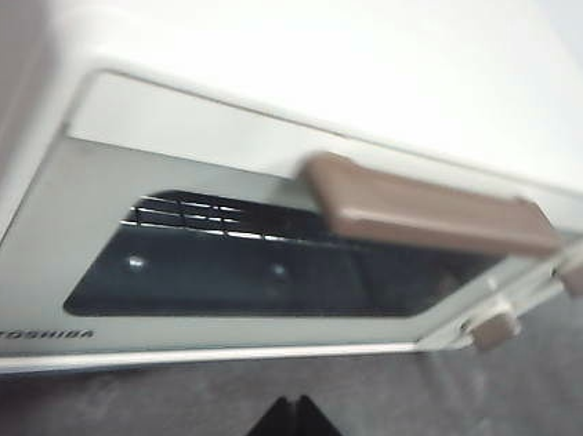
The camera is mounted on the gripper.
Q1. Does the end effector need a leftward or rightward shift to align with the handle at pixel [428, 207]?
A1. right

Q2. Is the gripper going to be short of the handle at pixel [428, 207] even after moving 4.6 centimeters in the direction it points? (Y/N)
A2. Y

